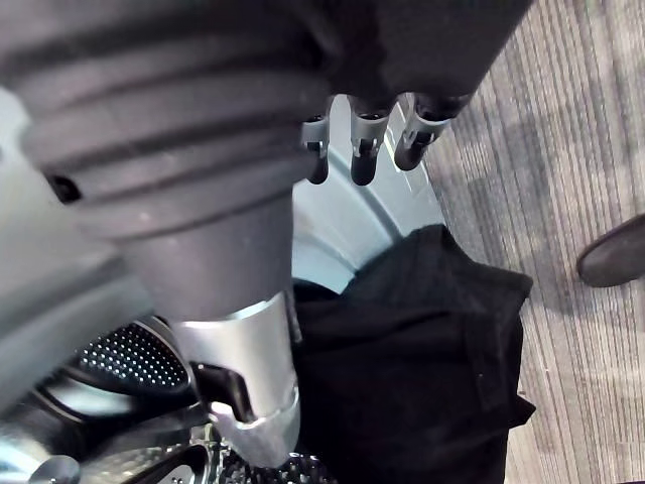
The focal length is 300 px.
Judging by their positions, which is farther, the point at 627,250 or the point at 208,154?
the point at 627,250

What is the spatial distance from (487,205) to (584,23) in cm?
20.6

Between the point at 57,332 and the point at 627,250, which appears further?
the point at 627,250

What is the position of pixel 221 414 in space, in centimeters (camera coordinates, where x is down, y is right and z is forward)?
(3.6, -2.1, 6.9)

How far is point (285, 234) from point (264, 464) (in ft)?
0.217

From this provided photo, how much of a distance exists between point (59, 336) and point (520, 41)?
0.470 metres

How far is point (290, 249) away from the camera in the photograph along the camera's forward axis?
6.8 centimetres

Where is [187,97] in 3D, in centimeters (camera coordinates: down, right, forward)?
(-2.2, -1.8, 4.3)

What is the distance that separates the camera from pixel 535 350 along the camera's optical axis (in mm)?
462

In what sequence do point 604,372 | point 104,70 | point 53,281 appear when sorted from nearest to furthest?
point 104,70
point 53,281
point 604,372

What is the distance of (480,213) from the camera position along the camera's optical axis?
0.418 m

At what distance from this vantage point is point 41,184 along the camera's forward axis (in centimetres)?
8.1

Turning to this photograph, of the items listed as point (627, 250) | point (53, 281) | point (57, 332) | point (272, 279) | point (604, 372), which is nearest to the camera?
point (272, 279)

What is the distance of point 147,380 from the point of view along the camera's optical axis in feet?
1.835

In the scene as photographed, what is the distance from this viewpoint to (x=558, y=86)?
33.0cm

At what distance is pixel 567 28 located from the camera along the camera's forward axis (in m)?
0.307

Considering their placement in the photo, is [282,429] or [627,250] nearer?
[282,429]

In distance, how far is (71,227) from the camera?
7.5 centimetres

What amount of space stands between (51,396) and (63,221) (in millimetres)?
577

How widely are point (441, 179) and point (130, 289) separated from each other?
0.405 metres

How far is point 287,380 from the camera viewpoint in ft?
0.242

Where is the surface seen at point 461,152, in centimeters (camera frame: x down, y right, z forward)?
(-13.2, 19.2, 39.8)

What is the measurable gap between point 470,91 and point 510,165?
1.153 feet
